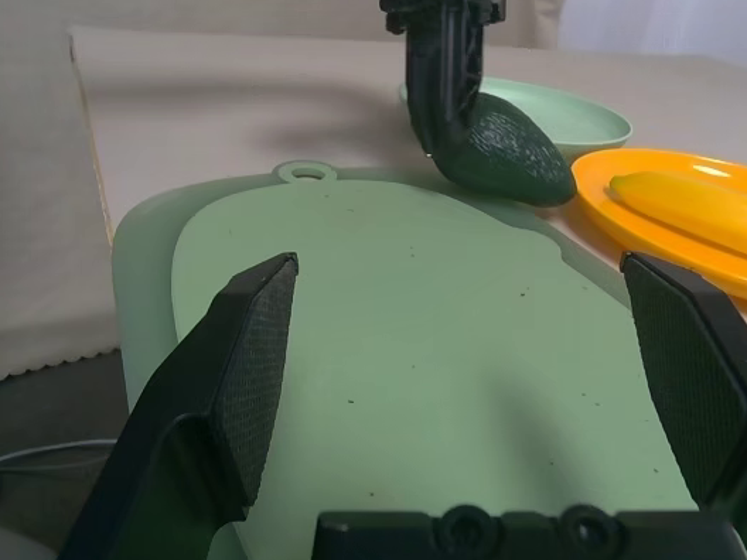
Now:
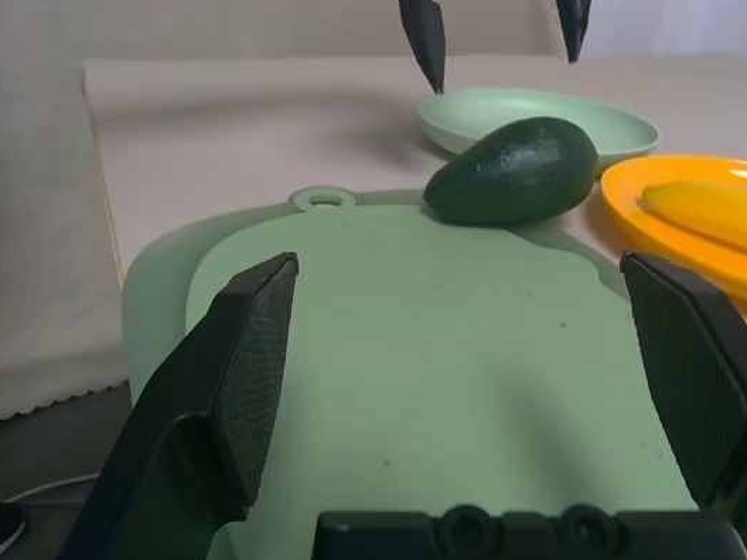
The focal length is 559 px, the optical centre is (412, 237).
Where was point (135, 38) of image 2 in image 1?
[123, 8]
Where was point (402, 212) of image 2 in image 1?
[384, 190]
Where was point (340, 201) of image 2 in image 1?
[322, 175]
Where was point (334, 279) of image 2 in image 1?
[313, 247]
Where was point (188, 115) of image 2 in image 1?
[176, 87]
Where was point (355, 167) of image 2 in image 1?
[339, 145]
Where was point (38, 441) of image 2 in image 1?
[11, 409]
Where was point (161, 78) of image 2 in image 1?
[150, 49]
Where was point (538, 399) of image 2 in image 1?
[497, 361]
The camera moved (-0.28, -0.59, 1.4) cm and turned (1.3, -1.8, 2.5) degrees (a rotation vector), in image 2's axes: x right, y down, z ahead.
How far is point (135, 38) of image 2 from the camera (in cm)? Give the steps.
In image 1: (123, 8)
Lens distortion: small
Without the rotation = (123, 8) rotated by (-1.3, 1.8, -2.5) degrees = (138, 38)
Disparity in x = 138 − 135 = 3 px, too small to triangulate
Estimated depth ≈ 80.7 cm
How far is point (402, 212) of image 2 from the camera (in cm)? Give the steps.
In image 1: (384, 190)
Lens distortion: small
Without the rotation = (384, 190) rotated by (-1.3, 1.8, -2.5) degrees = (400, 204)
Disparity in y = 204 − 212 = -8 px, too small to triangulate
Estimated depth ≈ 29.3 cm
